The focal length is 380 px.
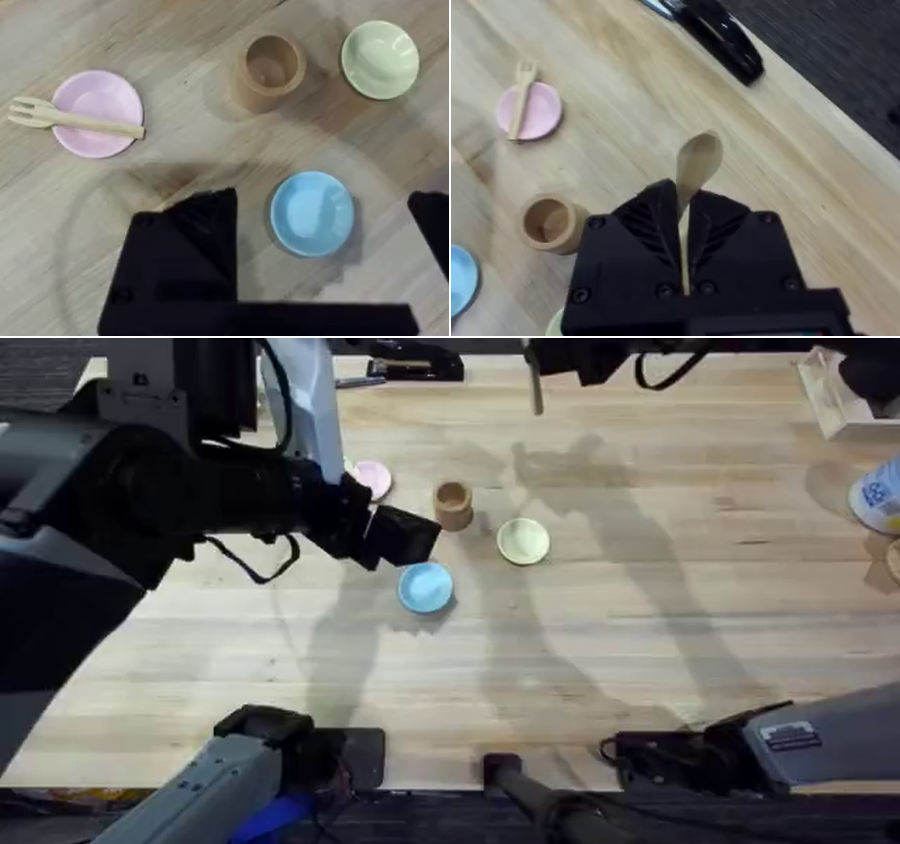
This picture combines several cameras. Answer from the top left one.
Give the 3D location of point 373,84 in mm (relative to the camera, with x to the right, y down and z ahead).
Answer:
(148, -84, 372)

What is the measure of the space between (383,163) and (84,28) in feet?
1.030

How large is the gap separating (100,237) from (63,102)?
4.87 inches

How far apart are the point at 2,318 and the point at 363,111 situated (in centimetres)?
37.7

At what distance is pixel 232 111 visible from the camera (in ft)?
1.188

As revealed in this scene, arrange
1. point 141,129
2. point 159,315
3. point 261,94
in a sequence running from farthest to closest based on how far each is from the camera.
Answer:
point 141,129 → point 261,94 → point 159,315

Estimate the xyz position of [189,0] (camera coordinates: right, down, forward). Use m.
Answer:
(-0.033, -0.162, 0.370)

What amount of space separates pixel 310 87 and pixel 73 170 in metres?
0.236

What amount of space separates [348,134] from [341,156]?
0.023 meters

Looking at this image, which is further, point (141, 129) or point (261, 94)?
point (141, 129)

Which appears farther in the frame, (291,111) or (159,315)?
(291,111)

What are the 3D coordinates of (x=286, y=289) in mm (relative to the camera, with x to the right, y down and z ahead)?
(57, 113, 349)

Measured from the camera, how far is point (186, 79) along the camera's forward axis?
1.186 ft

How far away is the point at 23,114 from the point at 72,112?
3.8cm

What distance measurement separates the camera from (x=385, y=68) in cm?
37.6

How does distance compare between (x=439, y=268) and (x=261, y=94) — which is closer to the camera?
(x=261, y=94)

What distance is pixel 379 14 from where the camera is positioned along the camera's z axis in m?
0.385

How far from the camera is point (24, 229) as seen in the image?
0.336 meters

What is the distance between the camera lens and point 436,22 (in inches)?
15.36

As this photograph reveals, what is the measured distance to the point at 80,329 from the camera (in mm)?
331

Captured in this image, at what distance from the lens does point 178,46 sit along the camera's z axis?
36.4cm

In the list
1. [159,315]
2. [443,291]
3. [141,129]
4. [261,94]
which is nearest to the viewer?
[159,315]

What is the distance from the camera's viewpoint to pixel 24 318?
0.328m
